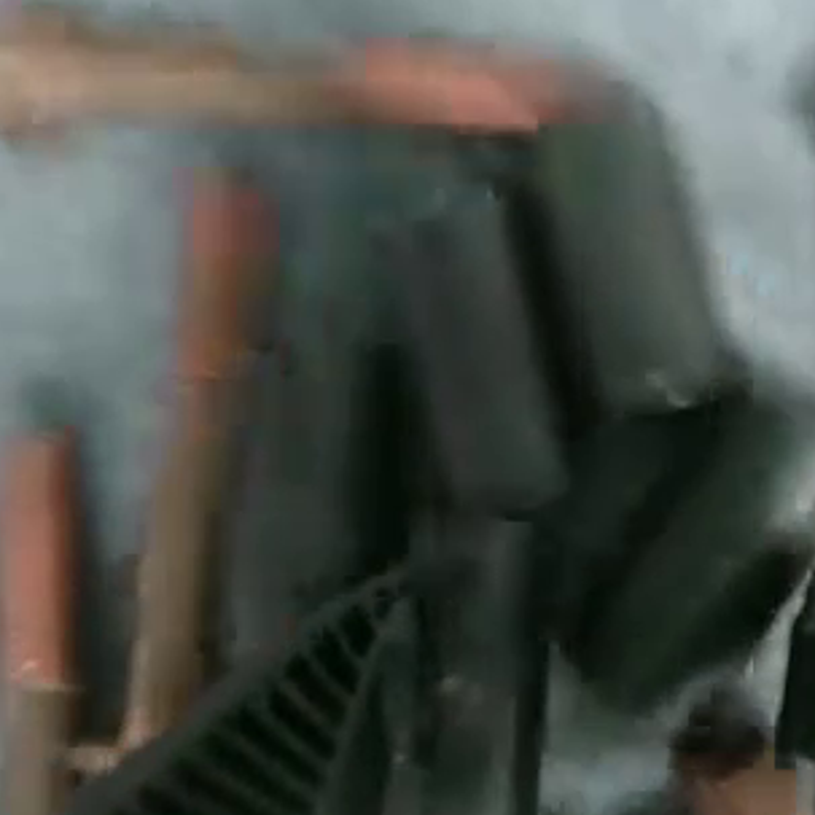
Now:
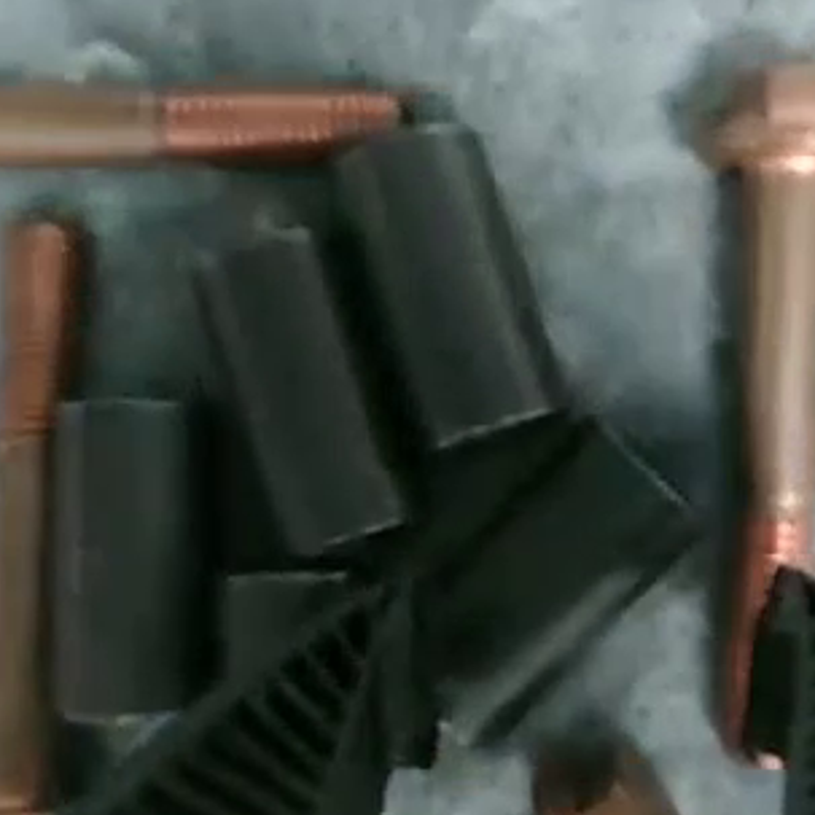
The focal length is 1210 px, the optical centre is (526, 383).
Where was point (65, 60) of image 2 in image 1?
[249, 25]
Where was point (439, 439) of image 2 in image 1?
[609, 411]
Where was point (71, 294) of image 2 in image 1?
[246, 251]
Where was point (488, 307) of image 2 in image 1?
[663, 282]
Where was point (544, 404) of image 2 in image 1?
[709, 383]
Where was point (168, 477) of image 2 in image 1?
[340, 430]
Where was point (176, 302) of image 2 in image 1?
[345, 264]
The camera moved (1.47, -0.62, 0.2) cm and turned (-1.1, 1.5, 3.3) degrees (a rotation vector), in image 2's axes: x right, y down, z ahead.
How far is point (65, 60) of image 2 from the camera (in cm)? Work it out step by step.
In image 1: (249, 25)
Lens distortion: small
Without the rotation = (249, 25) rotated by (1.1, -1.5, -3.3) degrees = (193, 15)
Parallax in x = 193 - 65 = 128 px
Pixels from centre = 193 - 526 = -333 px
Depth = (focal length · move right - pixels from centre · move ahead) / parallax = (1210 · 1.47 - (-333) · 0.2) / 128 = (1778.7 - (-66.6)) / 128 = 1845.3 / 128 = 14.4 cm
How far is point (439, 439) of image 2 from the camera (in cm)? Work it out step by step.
In image 1: (609, 411)
Lens distortion: small
Without the rotation = (609, 411) rotated by (1.1, -1.5, -3.3) degrees = (578, 384)
Parallax in x = 578 - 439 = 139 px
Pixels from centre = 578 - 526 = 52 px
Depth = (focal length · move right - pixels from centre · move ahead) / parallax = (1210 · 1.47 - 52 · 0.2) / 139 = (1778.7 - 10.4) / 139 = 1768.3 / 139 = 12.7 cm
